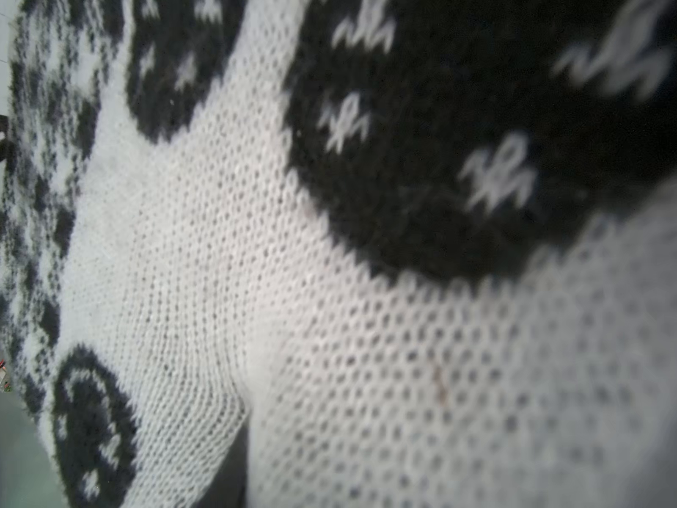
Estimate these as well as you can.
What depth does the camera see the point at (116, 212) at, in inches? 3.8
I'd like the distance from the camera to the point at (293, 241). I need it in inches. 2.6
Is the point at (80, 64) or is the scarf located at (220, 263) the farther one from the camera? point at (80, 64)
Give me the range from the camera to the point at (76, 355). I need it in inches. 4.6
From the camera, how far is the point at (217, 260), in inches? 3.0
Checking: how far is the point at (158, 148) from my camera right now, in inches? 3.4
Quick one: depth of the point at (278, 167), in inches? 2.7
